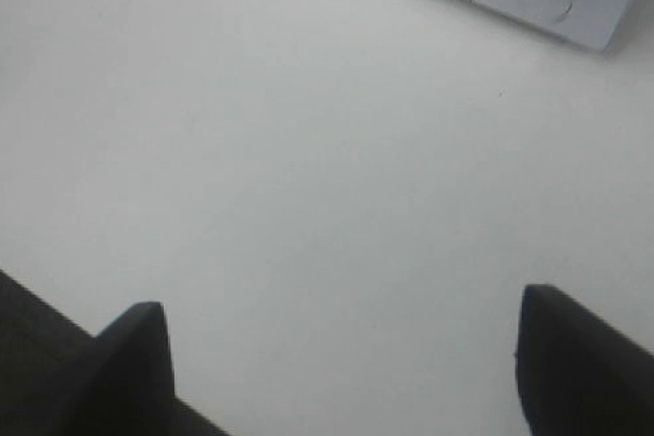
If the image were mistakenly rotated a full 360 degrees, which side of centre would the round button at (545, 0) land on, right or left?
Options: left | right
Answer:
right
From the camera's view, which way would the round button at (545, 0) have to be slid to move it away from the gripper, right or left?
Options: left | right
Answer:
right
